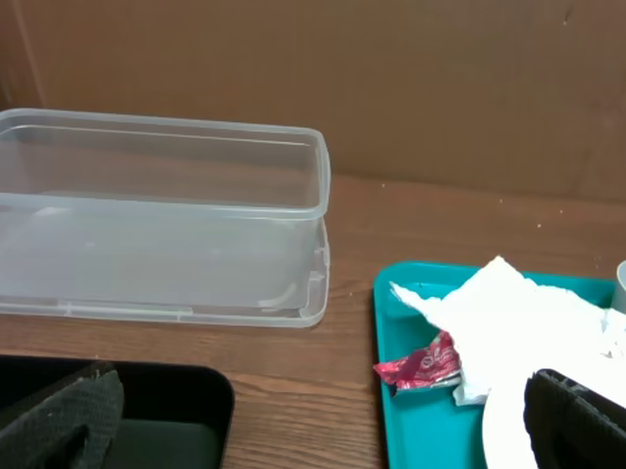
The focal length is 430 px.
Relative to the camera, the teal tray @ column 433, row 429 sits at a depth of 10.6 inches.
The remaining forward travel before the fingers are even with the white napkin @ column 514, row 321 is 8.0 inches.
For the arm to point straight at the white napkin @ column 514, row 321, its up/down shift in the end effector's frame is 5.4 inches down.
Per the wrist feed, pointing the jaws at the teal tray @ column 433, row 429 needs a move down.
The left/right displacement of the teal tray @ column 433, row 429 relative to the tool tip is 2.7 inches right.
